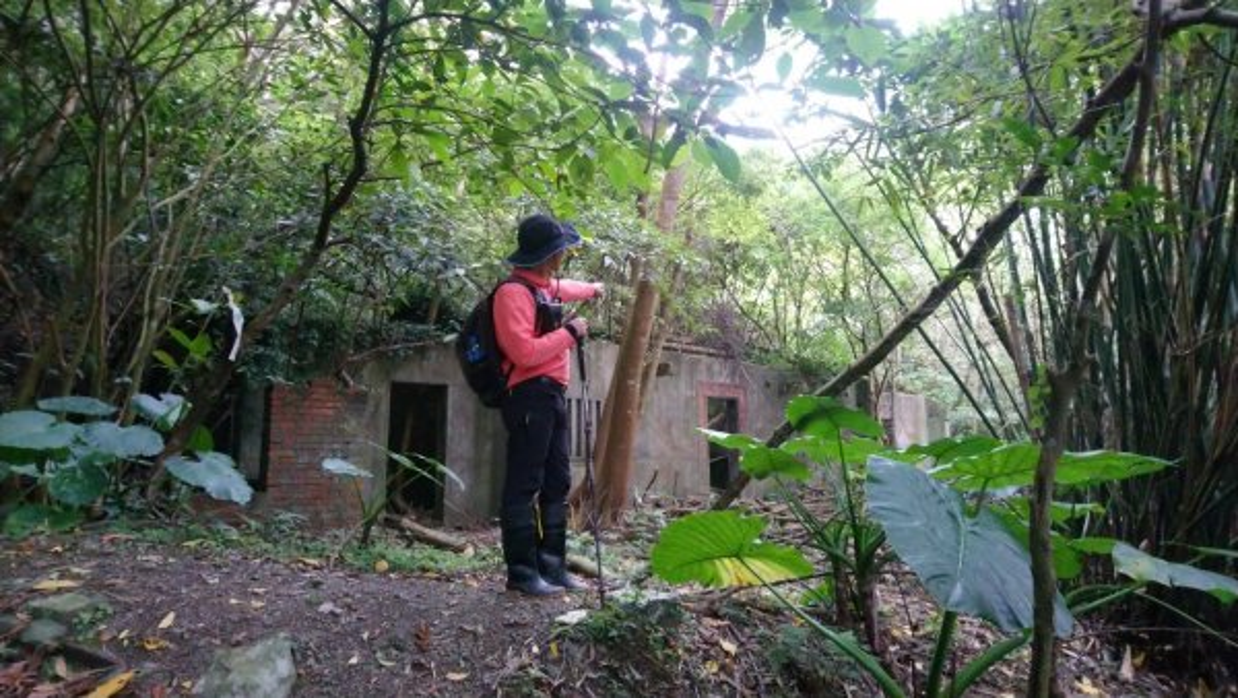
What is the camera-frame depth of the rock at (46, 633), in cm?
235.2
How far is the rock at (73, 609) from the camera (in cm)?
249.2
